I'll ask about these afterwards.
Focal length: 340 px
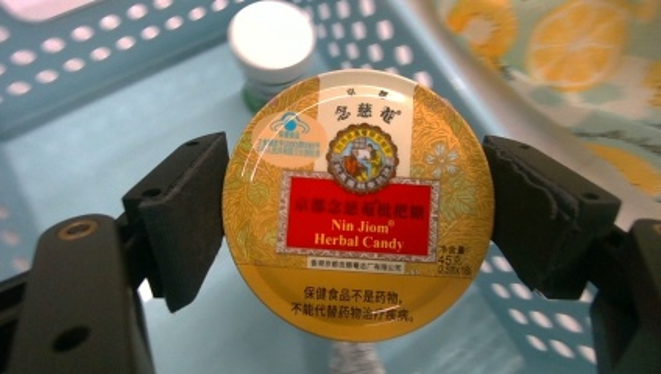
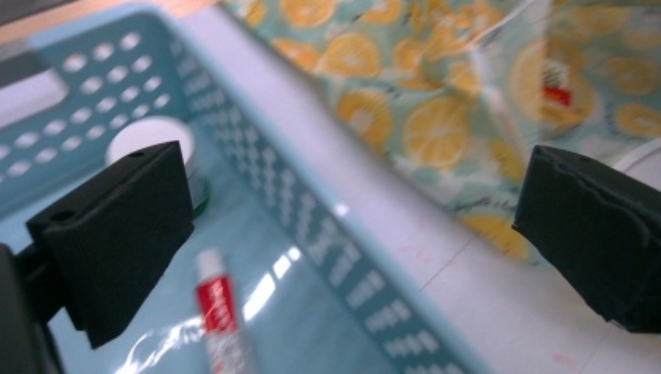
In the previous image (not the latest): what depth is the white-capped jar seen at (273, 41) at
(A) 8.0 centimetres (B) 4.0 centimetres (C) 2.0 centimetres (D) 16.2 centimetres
D
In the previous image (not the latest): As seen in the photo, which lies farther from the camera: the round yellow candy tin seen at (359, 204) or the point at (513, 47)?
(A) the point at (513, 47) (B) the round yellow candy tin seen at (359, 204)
A
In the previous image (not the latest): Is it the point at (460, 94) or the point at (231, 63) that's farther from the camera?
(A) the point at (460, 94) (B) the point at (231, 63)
B
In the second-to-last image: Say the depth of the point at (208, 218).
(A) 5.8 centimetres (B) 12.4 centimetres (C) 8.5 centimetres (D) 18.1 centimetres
C
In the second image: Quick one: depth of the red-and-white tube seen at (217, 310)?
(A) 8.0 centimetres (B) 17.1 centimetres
B
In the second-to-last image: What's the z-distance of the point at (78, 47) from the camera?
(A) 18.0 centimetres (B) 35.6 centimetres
A
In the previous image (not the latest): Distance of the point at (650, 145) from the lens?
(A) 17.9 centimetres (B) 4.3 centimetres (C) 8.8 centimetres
A
